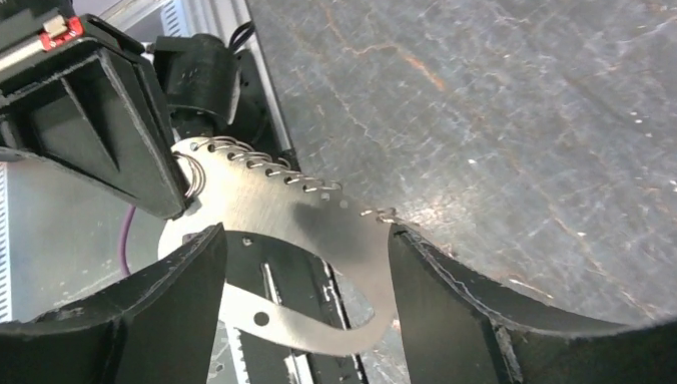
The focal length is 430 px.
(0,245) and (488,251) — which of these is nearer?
(488,251)

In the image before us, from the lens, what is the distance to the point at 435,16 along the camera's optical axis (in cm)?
44.9

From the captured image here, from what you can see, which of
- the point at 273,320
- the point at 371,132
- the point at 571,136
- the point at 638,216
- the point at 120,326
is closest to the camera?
the point at 120,326

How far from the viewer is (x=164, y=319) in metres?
0.086

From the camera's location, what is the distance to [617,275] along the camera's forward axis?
1.137 feet

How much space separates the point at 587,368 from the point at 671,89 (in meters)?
0.407

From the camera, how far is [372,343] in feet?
0.733

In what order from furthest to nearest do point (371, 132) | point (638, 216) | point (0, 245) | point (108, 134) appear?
1. point (0, 245)
2. point (371, 132)
3. point (638, 216)
4. point (108, 134)

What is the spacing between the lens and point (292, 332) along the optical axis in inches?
8.60

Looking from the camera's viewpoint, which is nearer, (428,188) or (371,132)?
(428,188)

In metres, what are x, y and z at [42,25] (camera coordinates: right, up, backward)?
(-0.124, 0.070, -0.171)

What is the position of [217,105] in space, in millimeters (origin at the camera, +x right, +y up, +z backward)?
(-105, 75, -370)

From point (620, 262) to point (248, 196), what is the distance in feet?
0.989

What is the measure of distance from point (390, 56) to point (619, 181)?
23.8cm

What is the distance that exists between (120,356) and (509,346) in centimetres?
5.8

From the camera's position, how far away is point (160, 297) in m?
0.084

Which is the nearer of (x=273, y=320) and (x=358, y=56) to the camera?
(x=273, y=320)

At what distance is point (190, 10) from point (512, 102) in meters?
0.436

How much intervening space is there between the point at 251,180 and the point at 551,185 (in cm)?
28.0

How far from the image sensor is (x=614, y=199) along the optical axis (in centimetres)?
35.9

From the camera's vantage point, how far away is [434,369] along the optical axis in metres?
0.099

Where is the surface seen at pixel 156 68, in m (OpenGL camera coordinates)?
(-0.161, 0.109, -0.371)

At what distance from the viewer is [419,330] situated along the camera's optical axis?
112 millimetres
